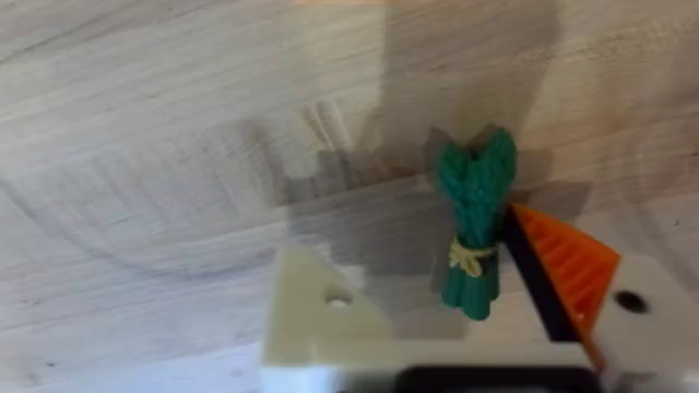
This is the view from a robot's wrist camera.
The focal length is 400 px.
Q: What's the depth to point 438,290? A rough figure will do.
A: 23 centimeters.
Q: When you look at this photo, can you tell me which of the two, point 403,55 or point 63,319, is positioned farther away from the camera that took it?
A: Point 63,319.
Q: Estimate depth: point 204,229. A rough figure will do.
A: 20 centimeters.
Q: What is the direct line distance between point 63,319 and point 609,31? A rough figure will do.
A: 31 centimeters.
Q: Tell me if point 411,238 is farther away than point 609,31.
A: Yep.
